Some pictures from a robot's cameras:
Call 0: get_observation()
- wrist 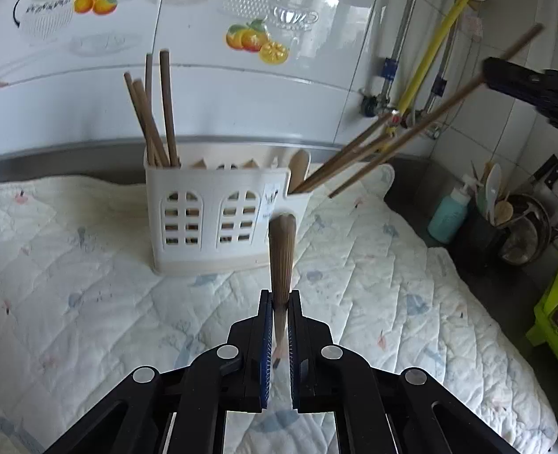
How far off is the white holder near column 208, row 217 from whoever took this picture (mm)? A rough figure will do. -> Looking through the camera, the white holder near column 208, row 217 is about 279 millimeters away.
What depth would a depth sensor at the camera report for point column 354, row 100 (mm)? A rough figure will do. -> Judging by eye, point column 354, row 100 is 448 millimeters from the camera.
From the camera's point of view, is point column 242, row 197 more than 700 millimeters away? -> no
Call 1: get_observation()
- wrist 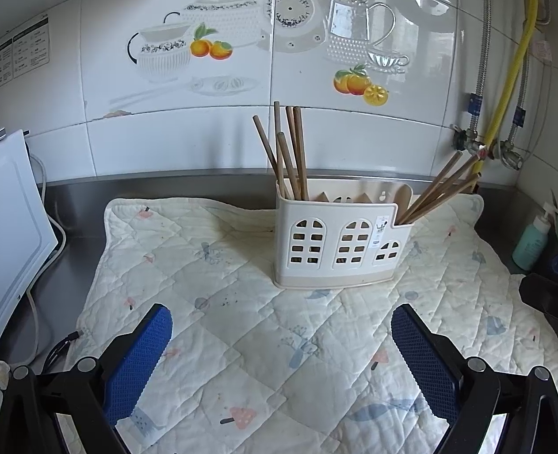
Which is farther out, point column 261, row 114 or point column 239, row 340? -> Out of point column 261, row 114 and point column 239, row 340, the one further from the camera is point column 261, row 114.
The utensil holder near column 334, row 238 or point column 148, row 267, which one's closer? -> Between point column 148, row 267 and the utensil holder near column 334, row 238, the one closer to the camera is the utensil holder near column 334, row 238.
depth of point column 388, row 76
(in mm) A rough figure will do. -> From the lens, point column 388, row 76 is about 381 millimeters away.
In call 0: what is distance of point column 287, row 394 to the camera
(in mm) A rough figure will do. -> The depth of point column 287, row 394 is 225 millimeters.
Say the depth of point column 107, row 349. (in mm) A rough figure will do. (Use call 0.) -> The z-distance from the camera to point column 107, row 349 is 211 millimeters.
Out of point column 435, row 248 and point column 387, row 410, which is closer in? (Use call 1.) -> Of point column 435, row 248 and point column 387, row 410, the camera is closer to point column 387, row 410.
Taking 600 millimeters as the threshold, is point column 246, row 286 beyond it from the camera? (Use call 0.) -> no
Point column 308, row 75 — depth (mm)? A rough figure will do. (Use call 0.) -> Point column 308, row 75 appears at a camera distance of 390 millimeters.
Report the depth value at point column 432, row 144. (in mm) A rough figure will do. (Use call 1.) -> From the lens, point column 432, row 144 is about 455 millimeters away.
